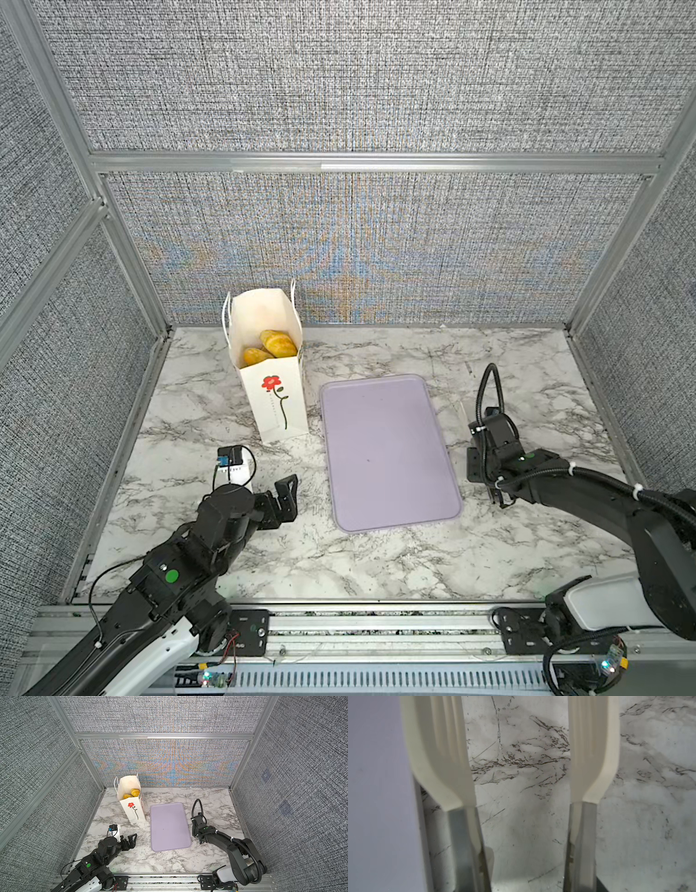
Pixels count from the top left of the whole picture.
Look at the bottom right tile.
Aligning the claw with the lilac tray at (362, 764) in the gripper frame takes 12.8 cm to the left and 4.3 cm up.
